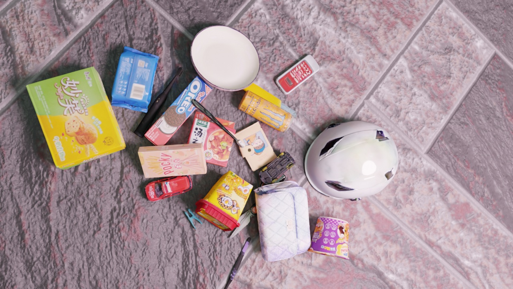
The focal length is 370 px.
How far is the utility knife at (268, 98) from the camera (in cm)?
102.6
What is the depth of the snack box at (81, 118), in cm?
88.9
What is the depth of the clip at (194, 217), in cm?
95.9
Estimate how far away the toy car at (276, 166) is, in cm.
99.4
